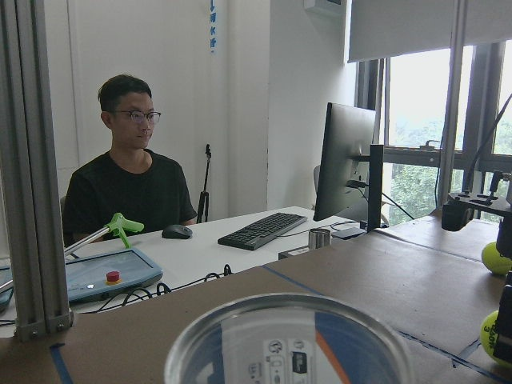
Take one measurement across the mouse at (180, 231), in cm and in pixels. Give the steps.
Real size: about 10.1 cm
Edge pixels: (162, 230), (192, 232)
Apparent size = sqrt((192 - 162)^2 + (232 - 230)^2) = 30 px
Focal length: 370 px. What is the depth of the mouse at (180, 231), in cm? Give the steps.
Distance from the camera = focal length * real size / apparent size = 370 * 10.1 / 30 = 124.6 cm
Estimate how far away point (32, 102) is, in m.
0.457
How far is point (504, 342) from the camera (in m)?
0.427
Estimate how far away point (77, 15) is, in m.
2.218
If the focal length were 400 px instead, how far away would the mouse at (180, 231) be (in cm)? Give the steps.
Distance from the camera = focal length * real size / apparent size = 400 * 10.1 / 30 = 134.7 cm
